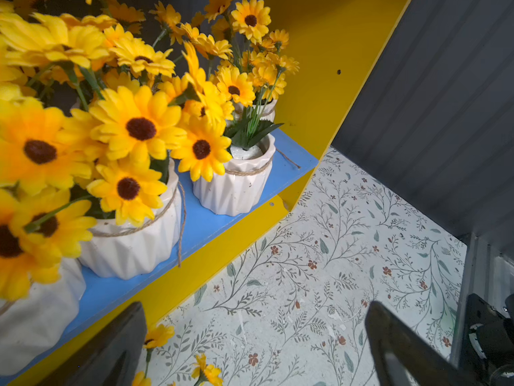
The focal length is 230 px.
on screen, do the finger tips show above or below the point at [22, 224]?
below

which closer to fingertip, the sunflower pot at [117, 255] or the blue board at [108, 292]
sunflower pot

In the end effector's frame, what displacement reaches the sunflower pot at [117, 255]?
left: 10.2 cm, down: 3.1 cm, forward: 6.5 cm

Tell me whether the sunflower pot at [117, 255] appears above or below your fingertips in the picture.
above

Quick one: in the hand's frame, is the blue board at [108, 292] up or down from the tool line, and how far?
down: 7.3 cm

